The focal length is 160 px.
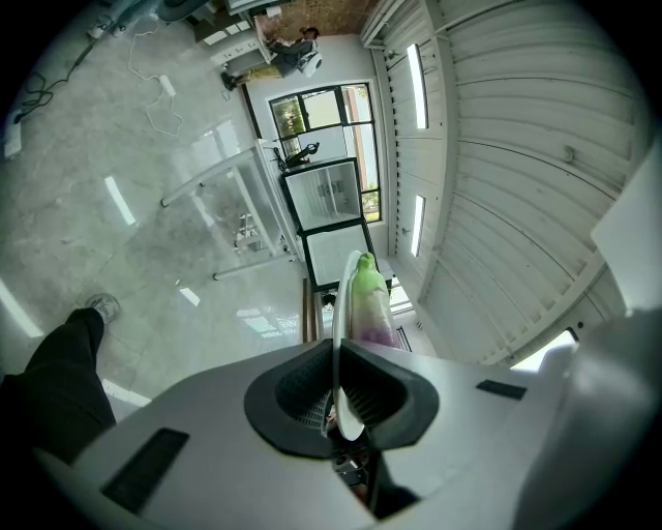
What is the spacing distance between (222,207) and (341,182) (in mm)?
1231

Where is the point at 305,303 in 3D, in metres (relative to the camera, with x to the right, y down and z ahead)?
(-0.584, 0.873, 3.299)

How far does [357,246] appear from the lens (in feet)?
3.375

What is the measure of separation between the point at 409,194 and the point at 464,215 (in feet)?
5.344

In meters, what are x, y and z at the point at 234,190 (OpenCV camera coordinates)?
(-1.179, -0.873, 1.598)

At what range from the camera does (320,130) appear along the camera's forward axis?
262.2 centimetres

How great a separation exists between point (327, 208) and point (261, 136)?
2.740 m

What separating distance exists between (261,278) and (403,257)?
3828 mm

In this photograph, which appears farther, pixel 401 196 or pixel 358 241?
pixel 401 196

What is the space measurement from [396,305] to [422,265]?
1.393 m

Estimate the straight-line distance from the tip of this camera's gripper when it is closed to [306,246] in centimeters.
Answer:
93.3

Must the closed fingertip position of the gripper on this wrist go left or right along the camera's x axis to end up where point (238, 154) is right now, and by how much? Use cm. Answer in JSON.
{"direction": "left", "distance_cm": 50.0}

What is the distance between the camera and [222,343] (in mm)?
1008

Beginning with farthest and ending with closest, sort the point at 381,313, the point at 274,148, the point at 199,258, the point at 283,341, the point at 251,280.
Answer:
the point at 283,341
the point at 251,280
the point at 199,258
the point at 274,148
the point at 381,313

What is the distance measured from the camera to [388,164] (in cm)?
321.1

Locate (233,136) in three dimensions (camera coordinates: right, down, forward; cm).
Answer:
(-144.5, -185.8, 166.7)

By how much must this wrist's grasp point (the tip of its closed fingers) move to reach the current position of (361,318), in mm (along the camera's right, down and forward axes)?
(14, -11, 6)

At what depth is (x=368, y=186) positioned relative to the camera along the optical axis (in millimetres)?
3849

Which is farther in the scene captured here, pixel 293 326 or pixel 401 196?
pixel 401 196

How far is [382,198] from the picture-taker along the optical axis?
3949mm

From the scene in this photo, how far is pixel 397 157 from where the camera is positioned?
10.051 feet

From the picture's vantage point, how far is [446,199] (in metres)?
1.920

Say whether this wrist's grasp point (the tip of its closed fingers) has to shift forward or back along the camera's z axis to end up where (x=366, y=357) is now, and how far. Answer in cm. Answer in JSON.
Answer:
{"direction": "back", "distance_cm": 3.2}

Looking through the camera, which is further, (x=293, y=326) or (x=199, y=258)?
(x=293, y=326)

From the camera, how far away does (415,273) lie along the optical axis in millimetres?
3755

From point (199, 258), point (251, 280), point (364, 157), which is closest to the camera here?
point (199, 258)

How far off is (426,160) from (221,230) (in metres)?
3.183
